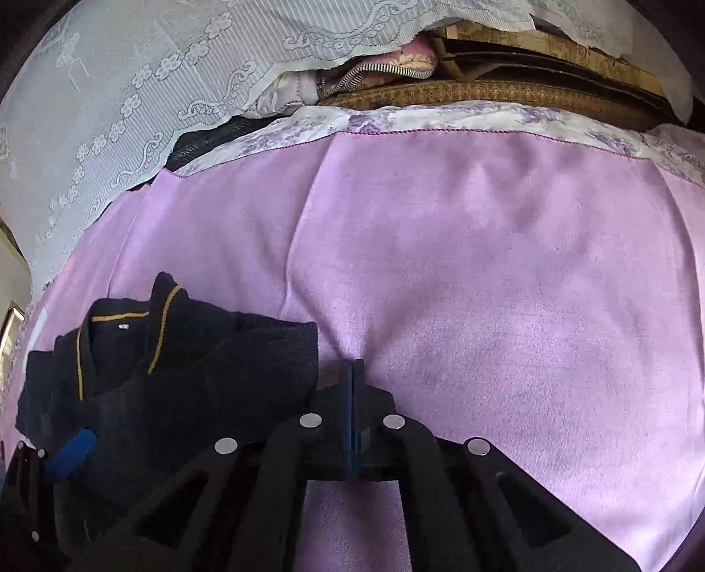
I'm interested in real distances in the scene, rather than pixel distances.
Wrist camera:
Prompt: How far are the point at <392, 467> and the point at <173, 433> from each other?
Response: Close to 10.2 centimeters.

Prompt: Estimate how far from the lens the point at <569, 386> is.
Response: Somewhere near 7.8 centimeters.

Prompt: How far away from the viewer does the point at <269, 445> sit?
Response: Maybe 6.6 centimeters.

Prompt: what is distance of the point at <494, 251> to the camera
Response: I'd estimate 11.7 centimeters.

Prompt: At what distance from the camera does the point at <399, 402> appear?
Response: 9.8 centimeters.

